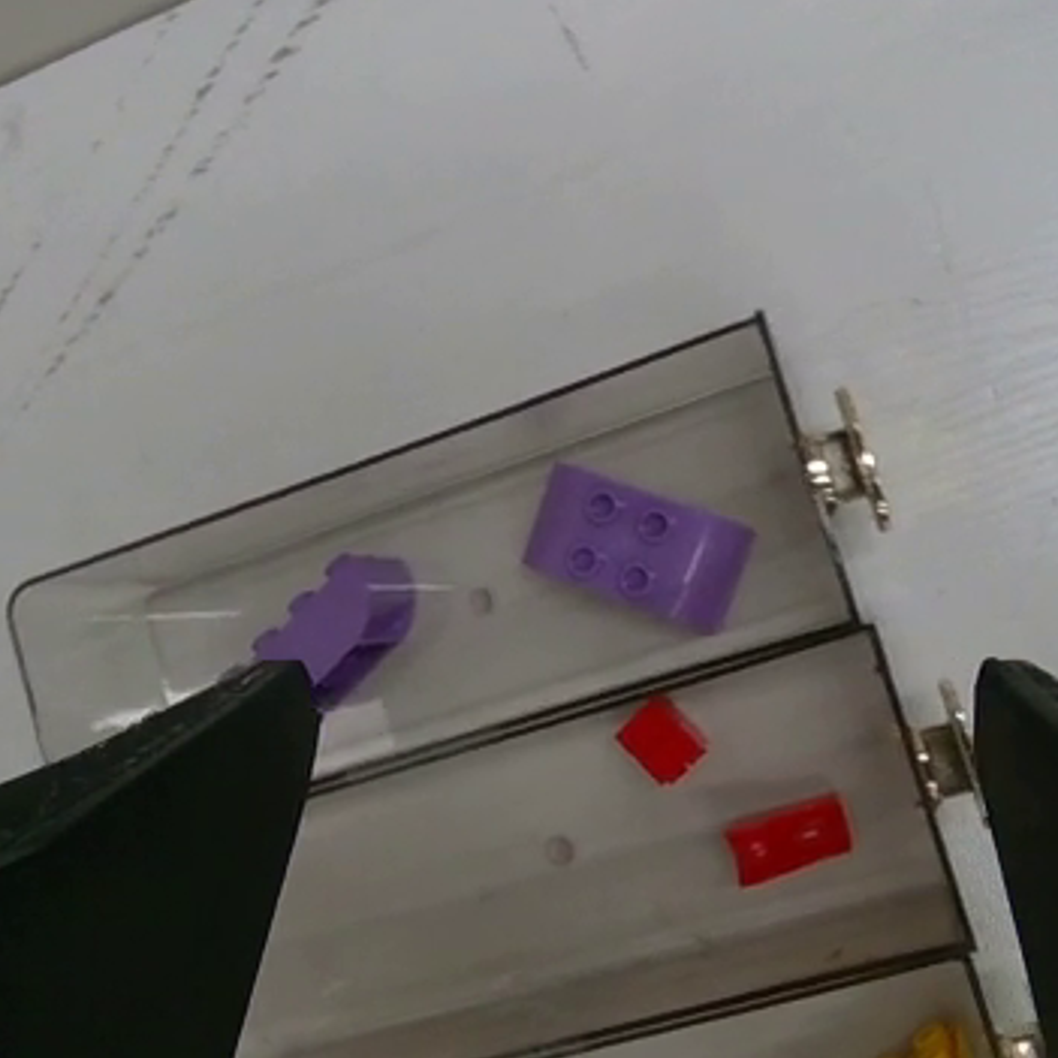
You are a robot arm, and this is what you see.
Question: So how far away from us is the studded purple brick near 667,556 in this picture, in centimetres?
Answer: 32.7 centimetres

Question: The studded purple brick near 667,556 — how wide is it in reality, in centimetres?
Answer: 3.1 centimetres

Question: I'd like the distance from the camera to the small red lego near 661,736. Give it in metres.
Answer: 0.331 metres

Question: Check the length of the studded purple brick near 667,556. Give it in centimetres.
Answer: 6.1 centimetres

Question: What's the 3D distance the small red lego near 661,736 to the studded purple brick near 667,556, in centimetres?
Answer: 5.1 centimetres

